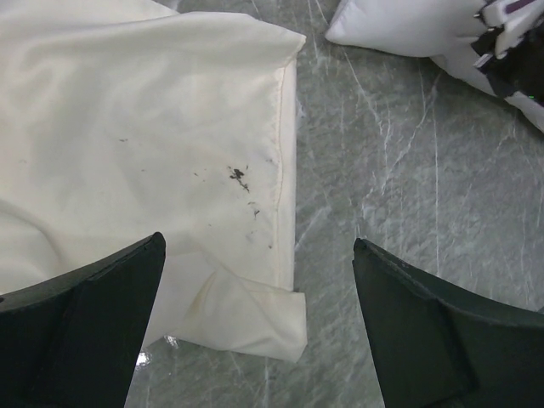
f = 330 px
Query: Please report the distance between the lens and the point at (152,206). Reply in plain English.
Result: I'd say 0.347 m.
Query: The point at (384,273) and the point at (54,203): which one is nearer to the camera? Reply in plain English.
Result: the point at (384,273)
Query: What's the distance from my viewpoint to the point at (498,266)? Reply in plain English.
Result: Somewhere near 0.570 m.
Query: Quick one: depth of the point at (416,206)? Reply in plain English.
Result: Estimated at 0.502 m.
